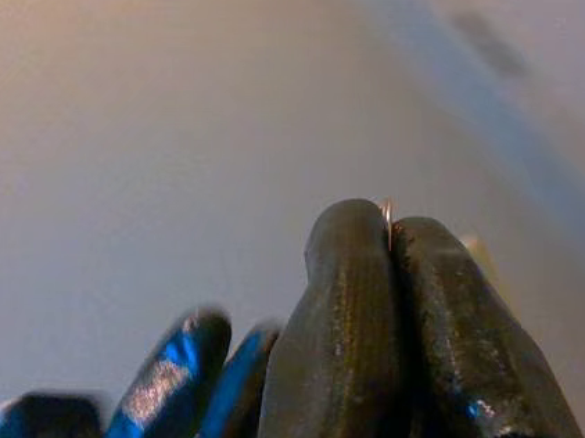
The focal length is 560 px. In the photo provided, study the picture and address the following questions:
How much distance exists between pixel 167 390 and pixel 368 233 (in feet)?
0.377

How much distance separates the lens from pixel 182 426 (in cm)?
17.5

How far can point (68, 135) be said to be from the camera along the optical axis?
610 millimetres

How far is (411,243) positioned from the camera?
0.078 metres

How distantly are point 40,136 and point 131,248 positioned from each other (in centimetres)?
14.7

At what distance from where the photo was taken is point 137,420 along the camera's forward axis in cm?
17.1

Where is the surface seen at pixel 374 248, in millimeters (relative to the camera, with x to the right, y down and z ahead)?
(11, 4, 77)

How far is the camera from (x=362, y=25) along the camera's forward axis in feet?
2.660

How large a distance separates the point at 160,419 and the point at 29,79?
539 millimetres

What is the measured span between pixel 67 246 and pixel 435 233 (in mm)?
564

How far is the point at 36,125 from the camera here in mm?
603

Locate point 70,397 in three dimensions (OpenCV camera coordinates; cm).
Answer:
(-9.1, 7.3, 24.3)

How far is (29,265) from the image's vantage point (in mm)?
573

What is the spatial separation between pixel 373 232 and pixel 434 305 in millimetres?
19

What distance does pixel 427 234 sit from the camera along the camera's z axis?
7.9 centimetres

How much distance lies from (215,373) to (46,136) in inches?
19.67

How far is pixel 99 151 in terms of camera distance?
61.5 cm

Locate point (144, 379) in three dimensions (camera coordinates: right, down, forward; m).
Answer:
(-0.045, 0.049, 0.179)
